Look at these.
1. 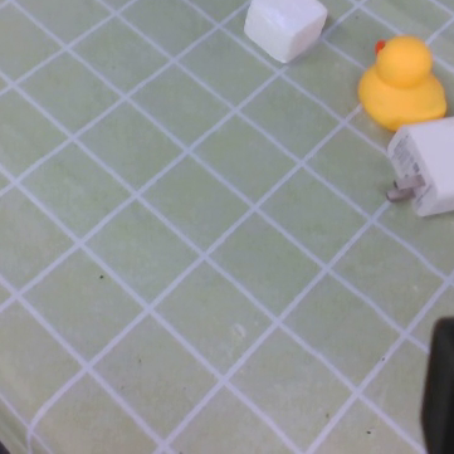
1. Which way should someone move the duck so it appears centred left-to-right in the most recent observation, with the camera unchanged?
left
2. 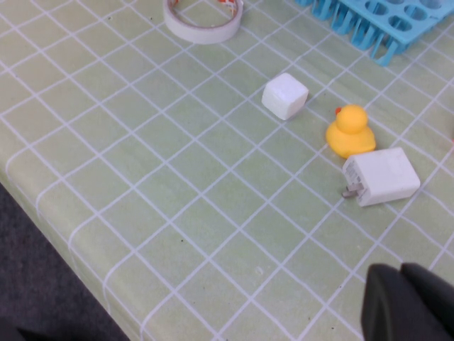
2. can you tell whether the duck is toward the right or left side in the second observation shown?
right
